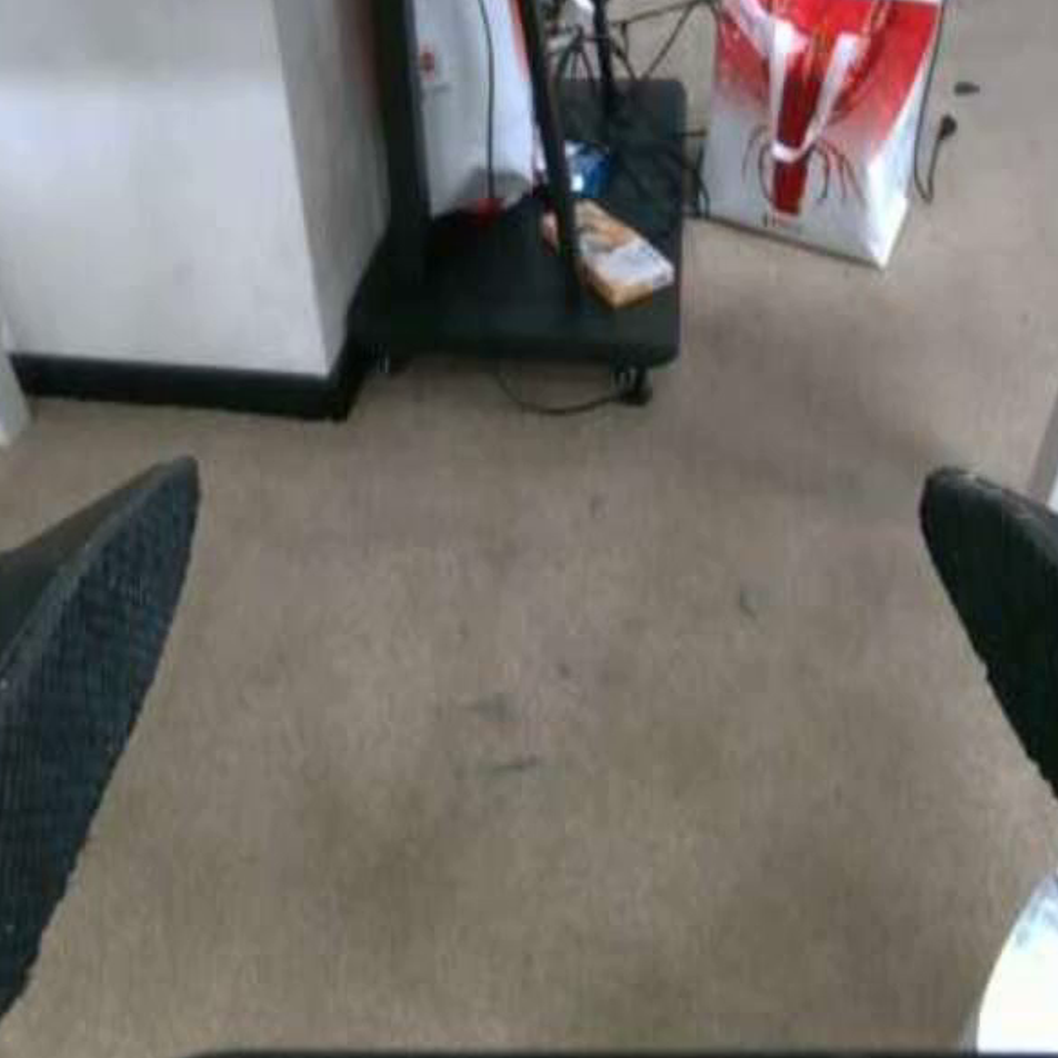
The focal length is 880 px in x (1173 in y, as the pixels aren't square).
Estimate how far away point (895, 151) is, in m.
1.180
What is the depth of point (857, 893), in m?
0.667
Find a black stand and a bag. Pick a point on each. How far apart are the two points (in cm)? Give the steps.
Black stand: pixel (451, 288), depth: about 112.4 cm
Bag: pixel (826, 42), depth: about 115.1 cm
Difference in the image plane: about 55.0 cm
Depth difference = 115.1 - 112.4 = 2.7 cm
Distance = sqrt(difference in the image plane^2 + depth difference^2) = sqrt(55.0^2 + 2.7^2) = 55.1 cm
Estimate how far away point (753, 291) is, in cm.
122.5
